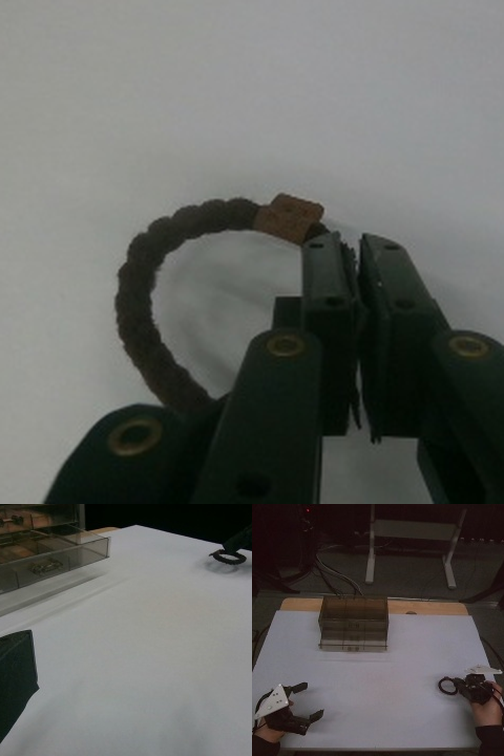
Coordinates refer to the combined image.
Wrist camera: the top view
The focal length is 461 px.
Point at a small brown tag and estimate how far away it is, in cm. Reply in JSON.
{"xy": [291, 215], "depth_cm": 10.0}
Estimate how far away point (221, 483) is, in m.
0.048
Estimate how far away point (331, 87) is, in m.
0.173
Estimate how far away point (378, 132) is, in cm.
16.4
